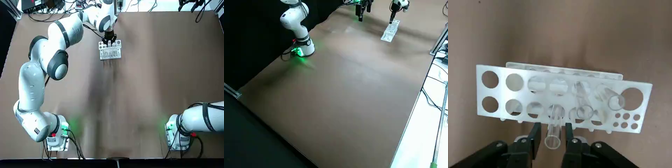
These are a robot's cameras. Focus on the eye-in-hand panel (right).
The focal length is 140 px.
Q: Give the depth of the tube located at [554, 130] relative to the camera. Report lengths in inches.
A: 5.5 in
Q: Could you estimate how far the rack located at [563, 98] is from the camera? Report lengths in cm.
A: 17.0 cm
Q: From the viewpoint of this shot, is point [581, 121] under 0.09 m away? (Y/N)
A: N
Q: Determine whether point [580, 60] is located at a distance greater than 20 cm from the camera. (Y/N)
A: Y
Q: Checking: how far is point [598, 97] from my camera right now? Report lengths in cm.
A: 17.1 cm
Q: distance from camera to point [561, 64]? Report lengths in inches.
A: 10.1 in
